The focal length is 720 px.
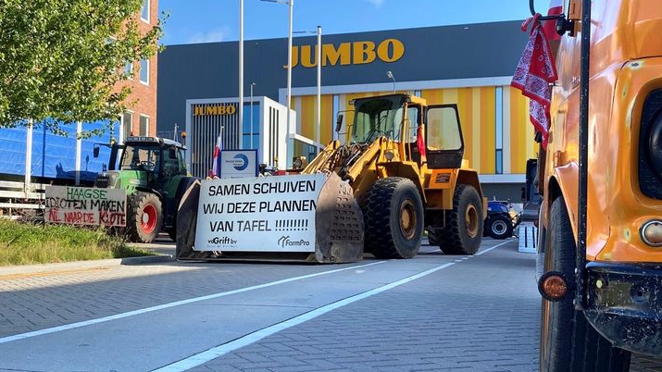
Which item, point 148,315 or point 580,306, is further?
point 148,315

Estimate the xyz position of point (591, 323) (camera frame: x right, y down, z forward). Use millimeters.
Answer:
(949, 504, 2707)

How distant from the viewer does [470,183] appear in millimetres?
17825

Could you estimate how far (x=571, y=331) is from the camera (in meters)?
3.17

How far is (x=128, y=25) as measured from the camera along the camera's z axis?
1376 cm

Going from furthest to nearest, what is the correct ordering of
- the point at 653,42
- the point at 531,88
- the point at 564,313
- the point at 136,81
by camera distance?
the point at 136,81 > the point at 531,88 > the point at 564,313 > the point at 653,42

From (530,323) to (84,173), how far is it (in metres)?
18.1

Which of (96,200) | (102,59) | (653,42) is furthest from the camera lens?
(96,200)

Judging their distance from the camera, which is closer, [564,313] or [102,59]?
[564,313]

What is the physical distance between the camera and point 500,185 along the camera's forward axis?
4415 cm

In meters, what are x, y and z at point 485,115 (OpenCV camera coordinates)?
(9.22, -4.25, 43.87)

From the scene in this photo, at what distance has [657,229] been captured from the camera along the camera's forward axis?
2.62 meters

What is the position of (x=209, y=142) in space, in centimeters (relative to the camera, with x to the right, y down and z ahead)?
(-423, -153, 2474)

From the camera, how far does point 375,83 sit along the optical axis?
4599 centimetres

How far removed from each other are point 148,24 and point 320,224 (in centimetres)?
2011

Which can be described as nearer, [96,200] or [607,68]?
[607,68]

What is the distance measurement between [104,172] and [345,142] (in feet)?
22.5

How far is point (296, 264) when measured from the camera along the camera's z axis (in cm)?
1274

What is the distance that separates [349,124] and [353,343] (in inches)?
424

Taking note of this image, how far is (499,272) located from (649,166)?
9.93 meters

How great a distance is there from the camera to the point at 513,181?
1701 inches

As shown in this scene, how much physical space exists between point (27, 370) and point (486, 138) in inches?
1627

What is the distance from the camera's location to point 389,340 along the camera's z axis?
557cm
